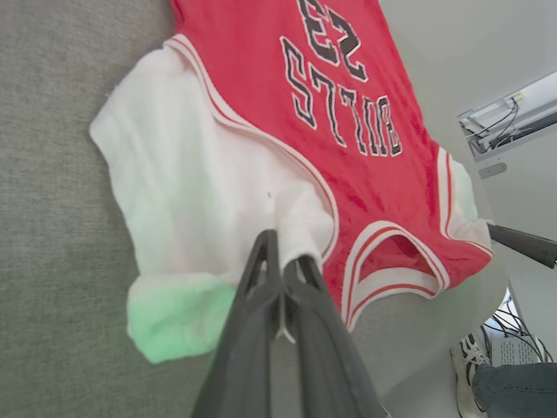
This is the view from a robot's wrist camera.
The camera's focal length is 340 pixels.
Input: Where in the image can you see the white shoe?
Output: (x=466, y=377)
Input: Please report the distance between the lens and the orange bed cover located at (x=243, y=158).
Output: not in this picture
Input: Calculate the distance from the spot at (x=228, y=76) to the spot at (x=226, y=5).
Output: 5.9cm
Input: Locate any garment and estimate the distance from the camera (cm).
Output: (x=325, y=88), 27.7cm
